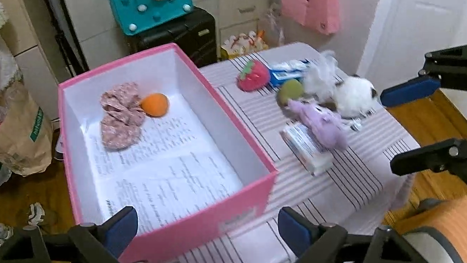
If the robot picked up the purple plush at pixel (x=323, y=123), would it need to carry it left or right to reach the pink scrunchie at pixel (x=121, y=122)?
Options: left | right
left
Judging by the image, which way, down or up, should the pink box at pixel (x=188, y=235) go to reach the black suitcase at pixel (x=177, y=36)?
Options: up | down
up
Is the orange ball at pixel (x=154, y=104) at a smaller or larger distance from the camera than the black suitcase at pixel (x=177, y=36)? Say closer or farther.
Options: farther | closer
closer
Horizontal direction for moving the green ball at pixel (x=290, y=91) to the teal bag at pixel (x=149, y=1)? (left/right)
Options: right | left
left
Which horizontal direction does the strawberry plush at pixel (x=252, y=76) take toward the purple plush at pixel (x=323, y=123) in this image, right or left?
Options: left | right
right
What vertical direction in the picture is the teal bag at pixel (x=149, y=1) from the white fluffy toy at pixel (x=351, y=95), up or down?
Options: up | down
up
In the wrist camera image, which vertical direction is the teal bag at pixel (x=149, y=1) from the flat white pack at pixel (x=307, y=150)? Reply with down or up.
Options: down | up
up
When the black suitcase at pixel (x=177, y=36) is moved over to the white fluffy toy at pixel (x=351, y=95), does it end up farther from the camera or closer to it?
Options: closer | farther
closer
